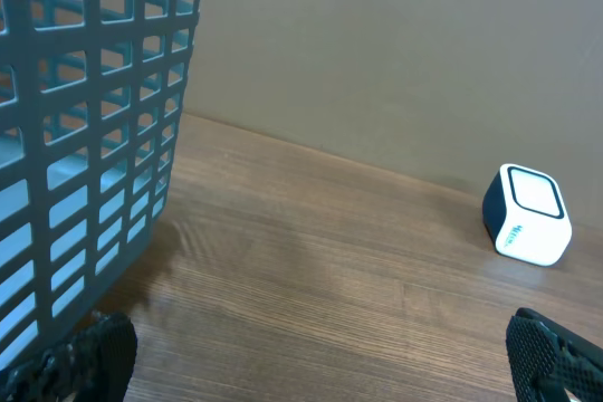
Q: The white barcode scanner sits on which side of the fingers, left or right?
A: Right.
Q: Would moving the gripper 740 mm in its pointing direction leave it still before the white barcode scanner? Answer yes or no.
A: No.
